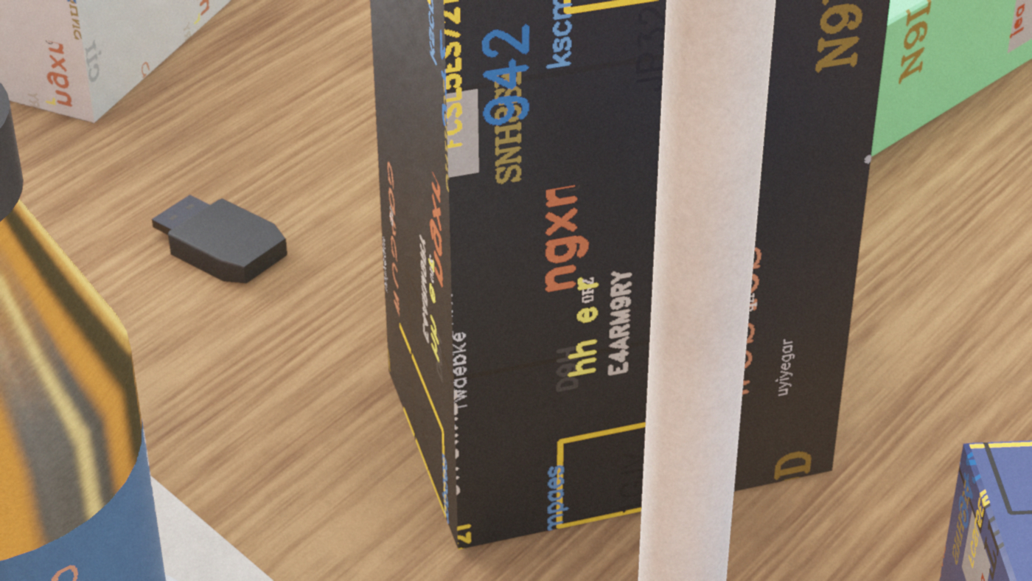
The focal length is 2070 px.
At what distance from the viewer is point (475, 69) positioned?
0.377 meters

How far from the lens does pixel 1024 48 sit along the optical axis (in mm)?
604

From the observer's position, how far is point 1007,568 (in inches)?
13.63

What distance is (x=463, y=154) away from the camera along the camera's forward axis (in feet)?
1.271

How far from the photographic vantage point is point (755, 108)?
0.832ft

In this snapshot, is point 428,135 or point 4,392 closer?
point 4,392

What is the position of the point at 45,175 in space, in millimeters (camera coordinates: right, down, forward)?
(-128, -31, 565)

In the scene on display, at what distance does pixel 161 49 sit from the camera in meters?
0.607

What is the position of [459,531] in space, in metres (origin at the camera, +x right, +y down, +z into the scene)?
(-0.012, 0.052, 0.446)

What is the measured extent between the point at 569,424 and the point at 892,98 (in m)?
0.175

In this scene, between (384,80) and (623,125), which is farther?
(384,80)

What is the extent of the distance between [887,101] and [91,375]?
1.027 ft

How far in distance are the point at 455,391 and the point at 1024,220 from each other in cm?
19.7

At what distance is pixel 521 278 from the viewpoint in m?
0.409

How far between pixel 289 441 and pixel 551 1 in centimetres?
14.9

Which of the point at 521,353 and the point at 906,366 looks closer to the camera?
the point at 521,353

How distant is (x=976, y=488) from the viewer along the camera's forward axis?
36.3 cm

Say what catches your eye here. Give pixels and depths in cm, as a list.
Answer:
- plug (221, 239): 52.9 cm
